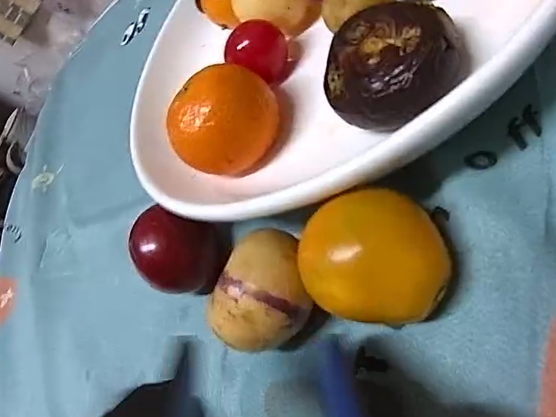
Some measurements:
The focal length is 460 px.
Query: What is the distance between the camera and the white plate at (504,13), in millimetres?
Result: 124 mm.
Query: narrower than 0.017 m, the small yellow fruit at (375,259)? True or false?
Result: False.
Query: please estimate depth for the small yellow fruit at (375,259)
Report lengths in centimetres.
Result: 11.0 cm.
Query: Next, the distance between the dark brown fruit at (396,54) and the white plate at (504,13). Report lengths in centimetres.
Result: 4.7 cm.
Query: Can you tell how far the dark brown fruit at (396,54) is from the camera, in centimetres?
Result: 12.0 cm.
